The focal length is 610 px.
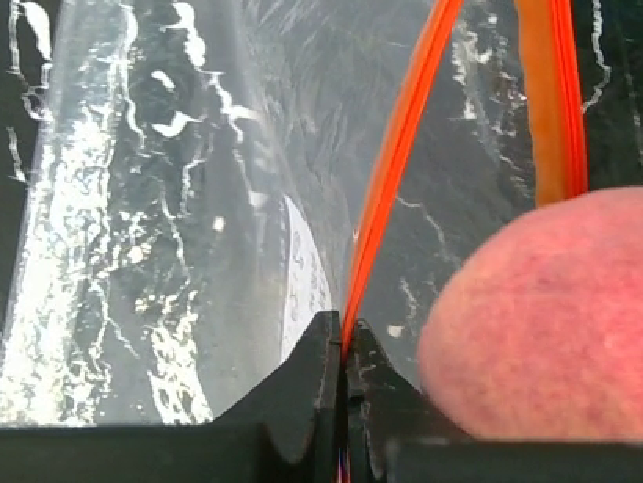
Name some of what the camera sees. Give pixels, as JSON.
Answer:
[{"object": "clear zip-top bag", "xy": [179, 185]}]

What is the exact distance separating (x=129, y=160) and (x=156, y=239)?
0.122 ft

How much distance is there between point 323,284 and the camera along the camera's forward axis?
267 millimetres

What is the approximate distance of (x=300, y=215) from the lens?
0.876 feet

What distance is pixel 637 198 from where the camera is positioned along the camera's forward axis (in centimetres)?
9.2

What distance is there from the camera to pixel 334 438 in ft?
0.31

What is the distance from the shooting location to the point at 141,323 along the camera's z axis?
0.28 meters

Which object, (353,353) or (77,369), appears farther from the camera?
(77,369)

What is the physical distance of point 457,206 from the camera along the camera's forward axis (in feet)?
0.83

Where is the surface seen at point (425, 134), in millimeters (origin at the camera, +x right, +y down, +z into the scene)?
(44, -45, 255)

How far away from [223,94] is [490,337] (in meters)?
0.21

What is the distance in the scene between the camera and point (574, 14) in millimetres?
241

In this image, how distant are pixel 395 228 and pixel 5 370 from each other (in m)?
0.20

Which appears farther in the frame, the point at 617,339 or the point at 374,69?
the point at 374,69

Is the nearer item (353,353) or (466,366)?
(466,366)

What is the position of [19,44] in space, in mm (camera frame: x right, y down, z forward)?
(-137, -89, 285)

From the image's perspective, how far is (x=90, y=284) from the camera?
287 millimetres

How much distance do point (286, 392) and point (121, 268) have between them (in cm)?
20.7
